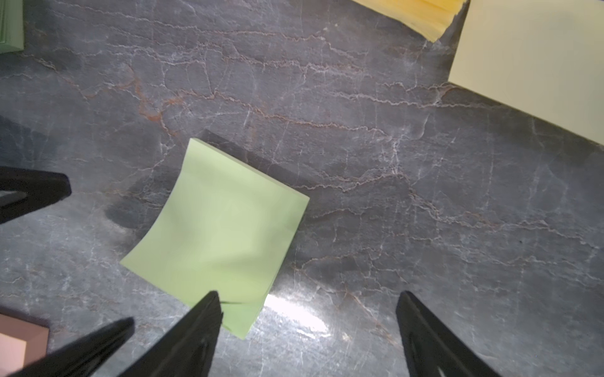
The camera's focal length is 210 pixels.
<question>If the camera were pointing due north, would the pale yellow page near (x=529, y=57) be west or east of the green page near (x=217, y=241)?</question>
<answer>east</answer>
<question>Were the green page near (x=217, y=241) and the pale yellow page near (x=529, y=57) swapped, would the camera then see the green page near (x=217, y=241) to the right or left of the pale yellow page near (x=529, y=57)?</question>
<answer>right</answer>
